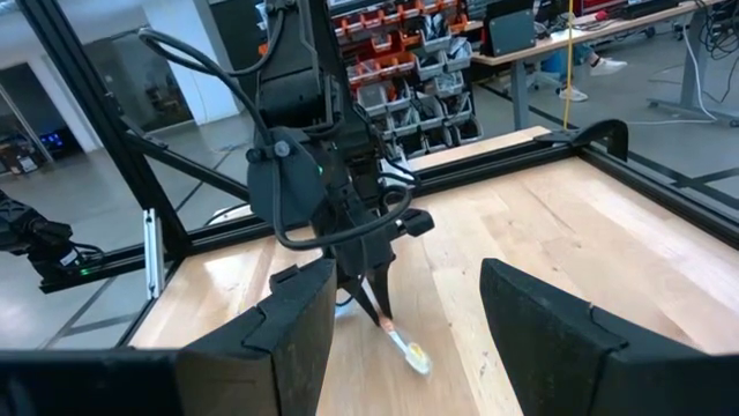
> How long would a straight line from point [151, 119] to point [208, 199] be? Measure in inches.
96.6
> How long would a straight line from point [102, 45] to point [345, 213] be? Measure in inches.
227.1
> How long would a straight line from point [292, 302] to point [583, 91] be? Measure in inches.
157.9
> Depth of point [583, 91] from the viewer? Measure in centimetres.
339.4
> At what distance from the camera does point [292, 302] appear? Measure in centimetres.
7.5
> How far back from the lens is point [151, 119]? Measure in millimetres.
5007
